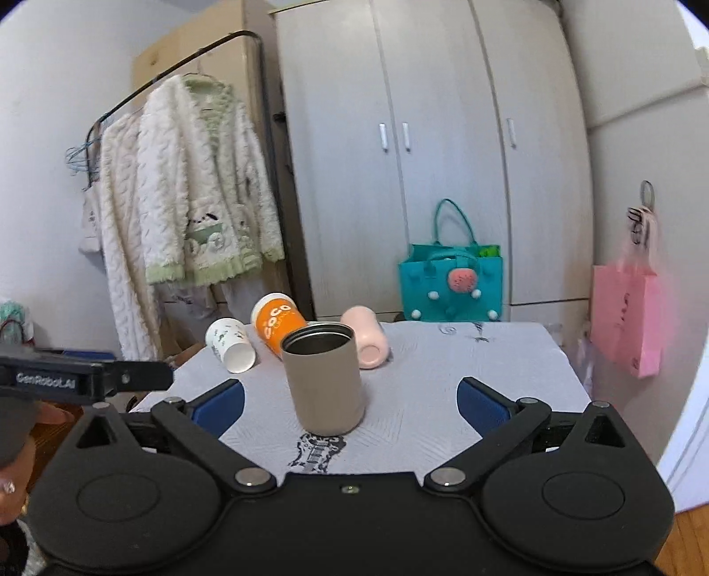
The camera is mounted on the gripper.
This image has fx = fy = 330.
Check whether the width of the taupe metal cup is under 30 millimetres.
No
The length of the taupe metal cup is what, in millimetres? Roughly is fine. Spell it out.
One hundred nineteen millimetres
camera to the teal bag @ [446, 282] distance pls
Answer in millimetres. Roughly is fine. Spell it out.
Eight hundred seventy-nine millimetres
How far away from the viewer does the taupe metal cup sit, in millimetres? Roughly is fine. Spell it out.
Three hundred seven millimetres
